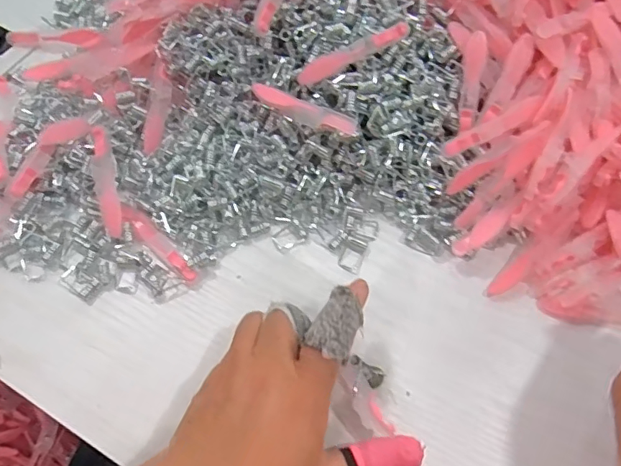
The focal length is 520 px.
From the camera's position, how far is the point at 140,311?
1.088 ft

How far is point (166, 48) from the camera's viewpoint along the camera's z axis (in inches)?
14.93

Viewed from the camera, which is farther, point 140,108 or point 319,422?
point 140,108

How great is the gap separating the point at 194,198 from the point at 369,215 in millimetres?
120

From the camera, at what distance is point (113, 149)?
0.367 m

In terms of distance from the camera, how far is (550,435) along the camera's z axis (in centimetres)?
30.2

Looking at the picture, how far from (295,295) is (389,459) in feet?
0.384

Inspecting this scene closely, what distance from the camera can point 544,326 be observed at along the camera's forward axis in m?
0.330

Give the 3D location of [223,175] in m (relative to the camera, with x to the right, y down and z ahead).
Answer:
(-0.060, -0.039, 0.355)

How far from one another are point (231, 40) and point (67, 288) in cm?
20.8

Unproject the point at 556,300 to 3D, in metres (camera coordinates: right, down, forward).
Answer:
(0.157, 0.043, 0.332)

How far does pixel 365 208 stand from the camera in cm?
36.4

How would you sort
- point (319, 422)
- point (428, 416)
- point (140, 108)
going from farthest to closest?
1. point (140, 108)
2. point (428, 416)
3. point (319, 422)

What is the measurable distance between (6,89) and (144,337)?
236 mm

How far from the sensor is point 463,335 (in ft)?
1.080

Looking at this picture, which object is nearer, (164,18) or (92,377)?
(92,377)

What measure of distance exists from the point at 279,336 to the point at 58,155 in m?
0.212

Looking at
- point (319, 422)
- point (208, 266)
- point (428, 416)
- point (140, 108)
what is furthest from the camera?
point (140, 108)

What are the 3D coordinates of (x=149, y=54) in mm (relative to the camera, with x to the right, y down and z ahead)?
(-120, -133, 389)

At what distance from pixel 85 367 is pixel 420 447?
0.199 meters

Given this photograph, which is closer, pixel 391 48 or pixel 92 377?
pixel 92 377

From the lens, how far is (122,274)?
0.338m

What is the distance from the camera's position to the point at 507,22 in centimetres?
36.7
